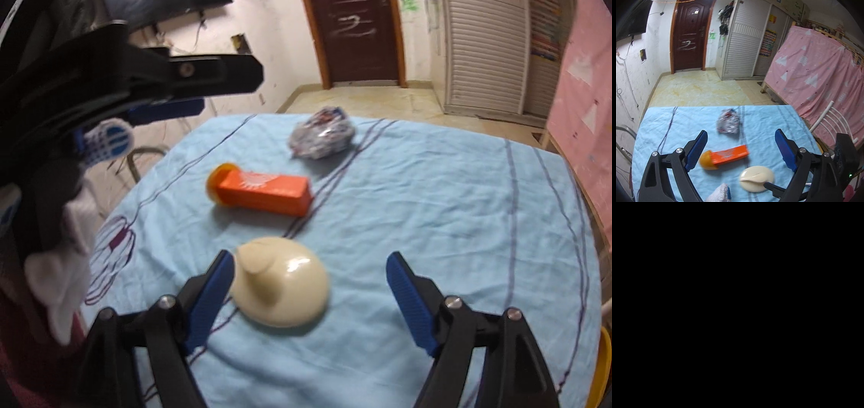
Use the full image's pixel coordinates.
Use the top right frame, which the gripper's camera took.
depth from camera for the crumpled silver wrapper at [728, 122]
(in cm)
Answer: 23.2 cm
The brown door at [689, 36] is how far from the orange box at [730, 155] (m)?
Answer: 2.416 m
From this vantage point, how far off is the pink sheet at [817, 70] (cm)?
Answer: 93.8 cm
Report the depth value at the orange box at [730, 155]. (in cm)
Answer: 16.8 cm
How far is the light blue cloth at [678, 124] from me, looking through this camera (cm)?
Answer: 21.3 cm
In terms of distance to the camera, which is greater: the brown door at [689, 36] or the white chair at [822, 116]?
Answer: The brown door
